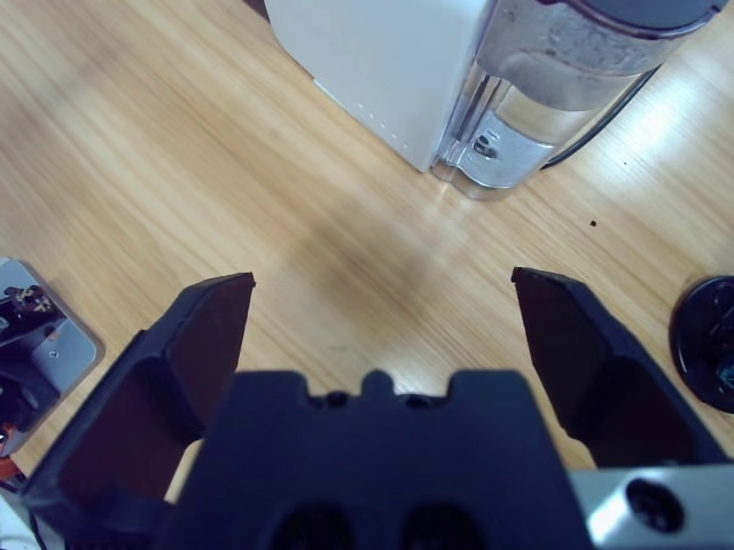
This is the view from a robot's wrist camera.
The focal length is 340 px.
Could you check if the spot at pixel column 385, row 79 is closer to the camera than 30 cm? Yes.
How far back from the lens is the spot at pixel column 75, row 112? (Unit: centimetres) 27.9 cm.
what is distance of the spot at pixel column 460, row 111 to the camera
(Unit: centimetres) Close to 20.4 cm.
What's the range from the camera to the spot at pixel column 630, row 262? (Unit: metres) Around 0.279 m.
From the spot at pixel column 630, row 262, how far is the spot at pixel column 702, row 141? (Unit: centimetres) The distance is about 14.1 cm.
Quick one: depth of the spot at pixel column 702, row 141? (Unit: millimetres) It's roughly 297 mm from the lens.
